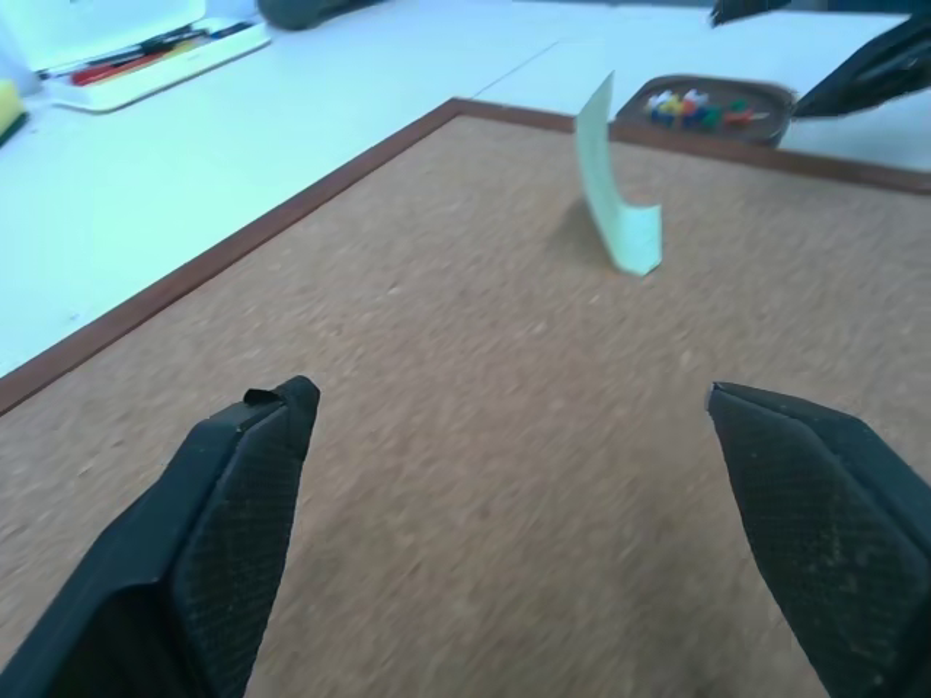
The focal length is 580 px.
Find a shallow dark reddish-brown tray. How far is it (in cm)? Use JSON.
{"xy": [764, 98], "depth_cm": 33.2}
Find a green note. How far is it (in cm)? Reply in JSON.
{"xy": [632, 229], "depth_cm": 24.1}
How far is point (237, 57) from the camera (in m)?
0.614
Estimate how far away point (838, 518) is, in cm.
6.7
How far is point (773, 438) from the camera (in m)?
0.082
